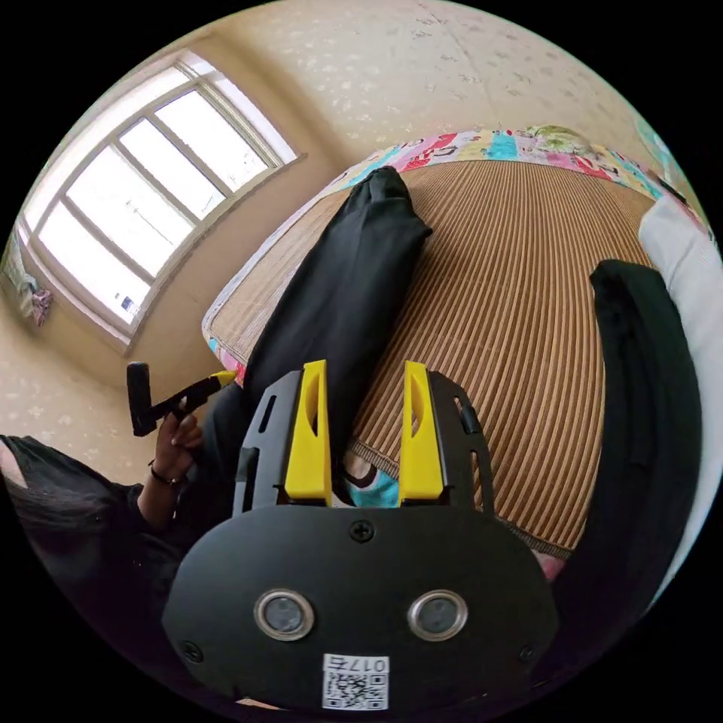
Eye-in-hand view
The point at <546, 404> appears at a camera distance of 0.142 meters.
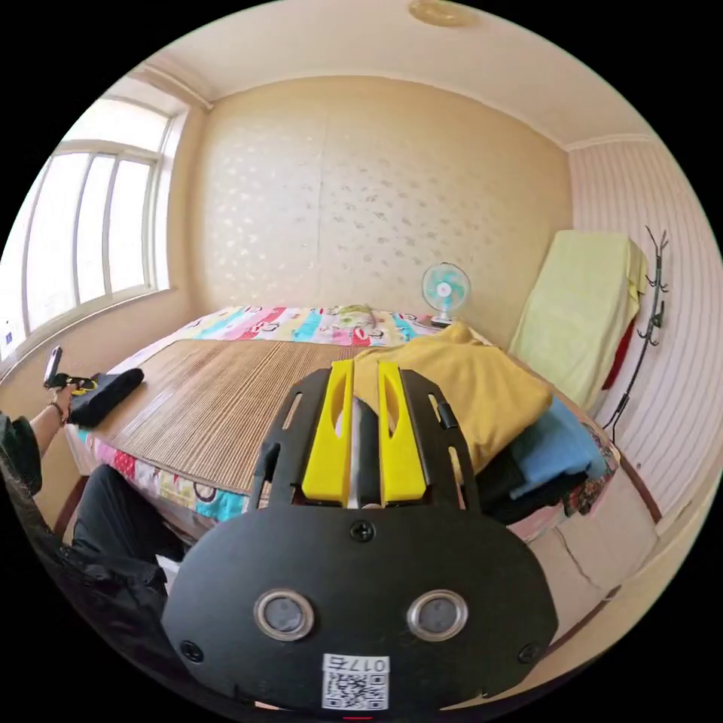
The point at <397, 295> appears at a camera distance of 1.572 meters.
